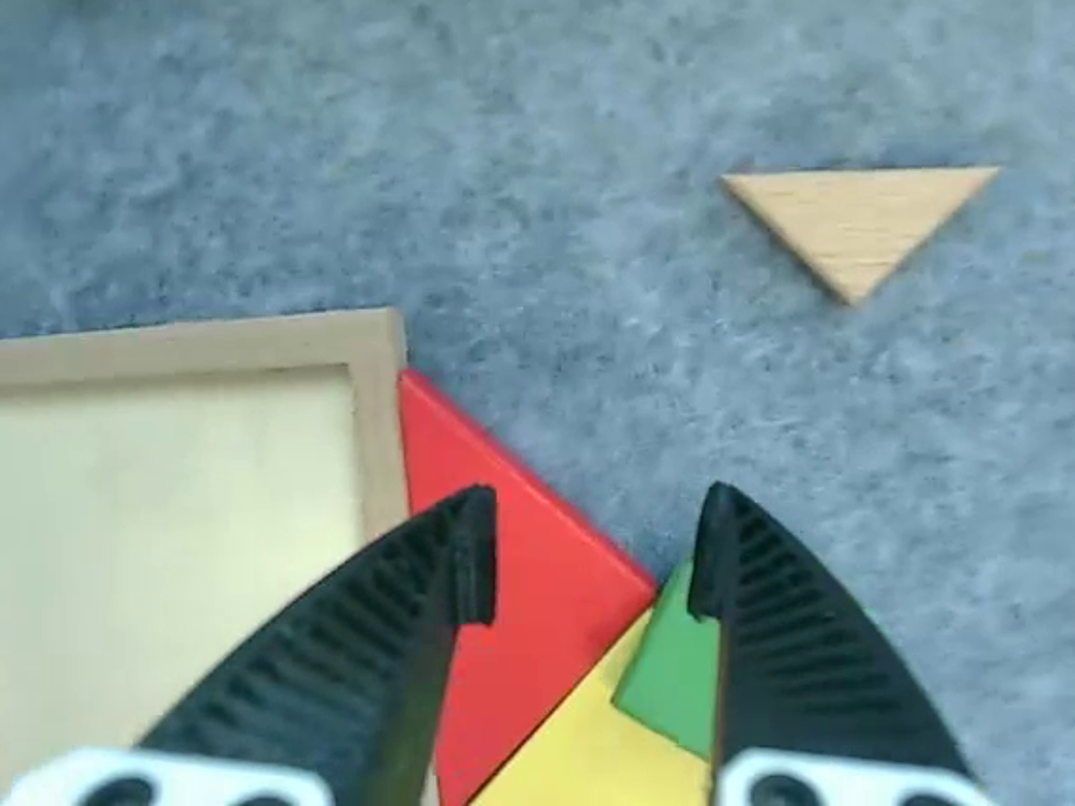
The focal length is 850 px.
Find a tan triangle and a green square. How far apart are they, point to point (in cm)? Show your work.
Tan triangle: at (854, 222), depth ≈ 15.5 cm
Green square: at (668, 683), depth ≈ 16.0 cm
Difference in the image plane ≈ 9.1 cm
Depth difference = 16.0 - 15.5 = 0.5 cm
Total distance = √(difference in the image plane² + depth difference²) = √(9.1² + 0.5²) = 9.1 cm
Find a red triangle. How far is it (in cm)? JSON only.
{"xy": [571, 592], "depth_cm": 17.0}
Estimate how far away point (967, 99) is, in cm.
15.8
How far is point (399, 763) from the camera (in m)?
0.084
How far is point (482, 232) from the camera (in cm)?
17.2
